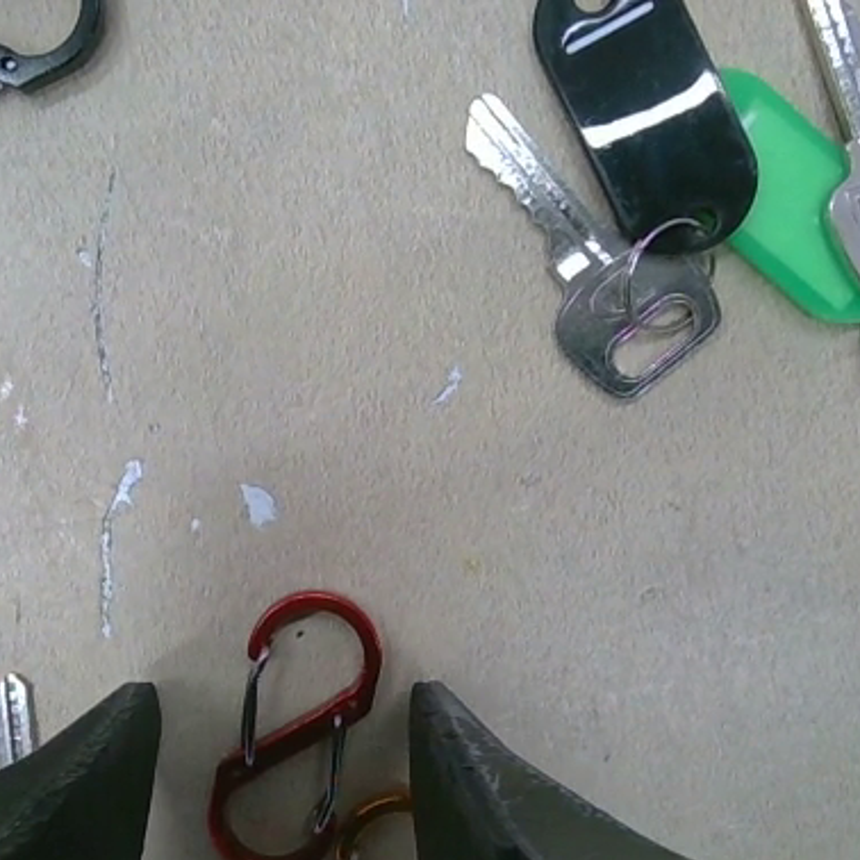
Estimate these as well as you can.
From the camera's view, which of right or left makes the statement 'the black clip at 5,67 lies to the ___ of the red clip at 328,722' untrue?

right

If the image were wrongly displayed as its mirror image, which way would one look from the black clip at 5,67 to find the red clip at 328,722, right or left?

left

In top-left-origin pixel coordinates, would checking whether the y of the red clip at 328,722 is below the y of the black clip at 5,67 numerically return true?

no

